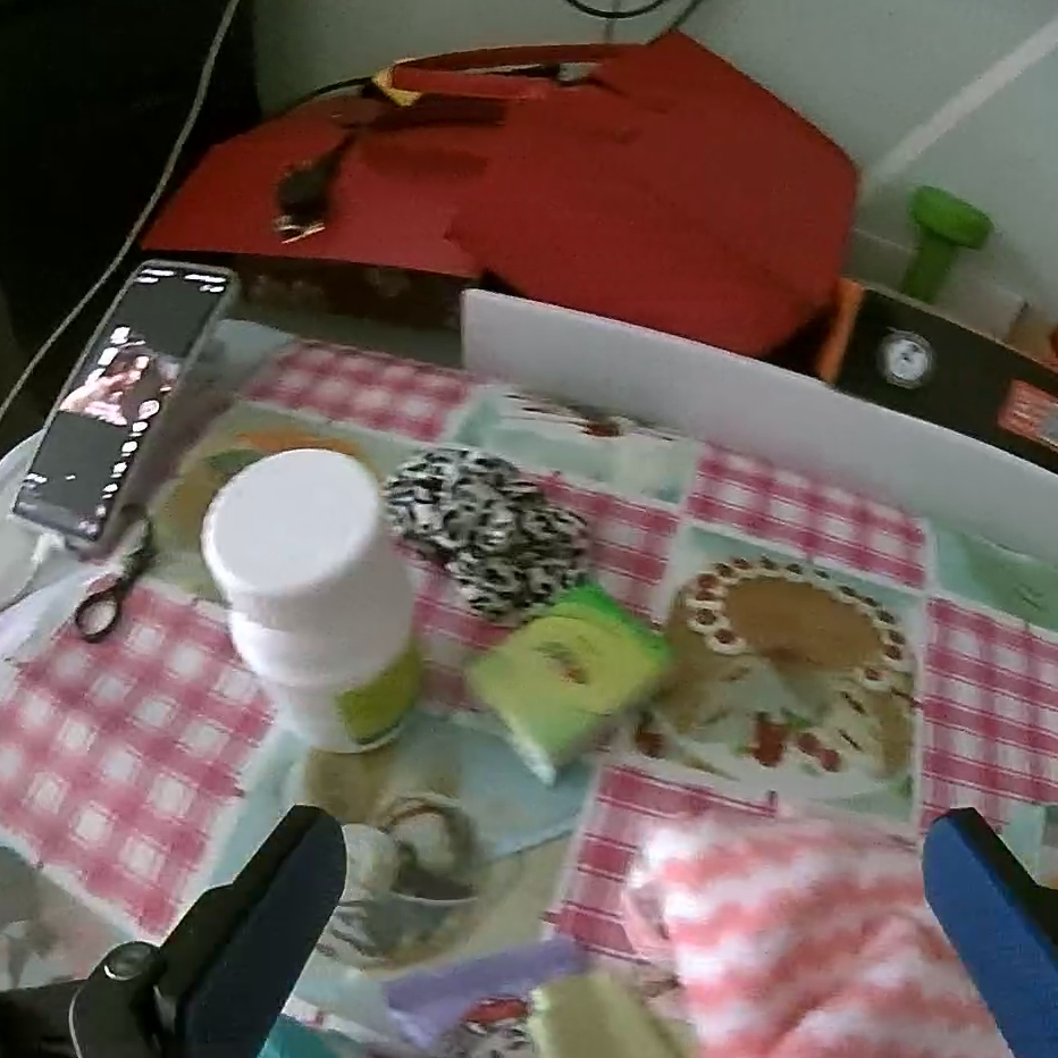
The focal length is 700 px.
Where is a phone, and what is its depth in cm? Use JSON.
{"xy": [123, 404], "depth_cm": 26.7}
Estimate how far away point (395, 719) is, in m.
0.220
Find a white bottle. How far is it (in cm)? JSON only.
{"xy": [316, 597], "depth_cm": 15.6}
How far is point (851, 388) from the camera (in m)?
0.345
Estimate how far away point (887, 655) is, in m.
0.289
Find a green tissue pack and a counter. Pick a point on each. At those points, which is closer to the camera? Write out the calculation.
Green tissue pack: at (571, 677), depth ≈ 23.6 cm
Counter: at (100, 745), depth ≈ 20.6 cm
Compare the depths: 20.6 < 23.6
Closer: counter
